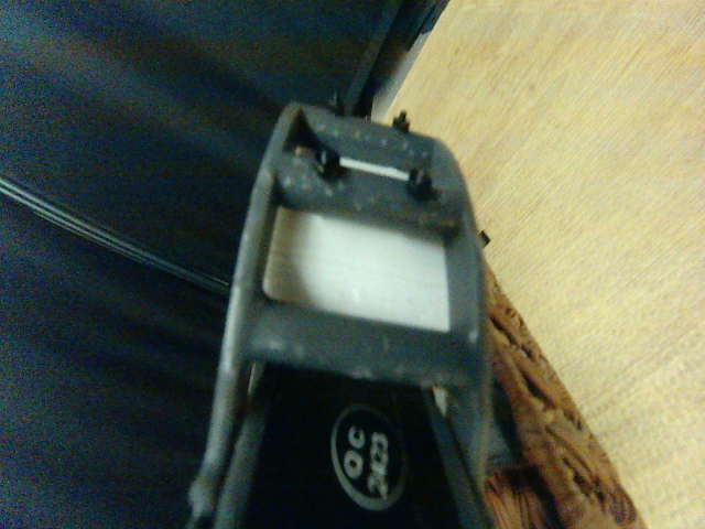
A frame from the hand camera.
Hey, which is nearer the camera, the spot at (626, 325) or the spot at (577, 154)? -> The spot at (626, 325).
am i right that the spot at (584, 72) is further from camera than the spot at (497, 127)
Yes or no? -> No.
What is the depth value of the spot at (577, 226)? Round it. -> Around 18 cm.
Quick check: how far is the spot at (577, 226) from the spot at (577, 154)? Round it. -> Around 5 cm.
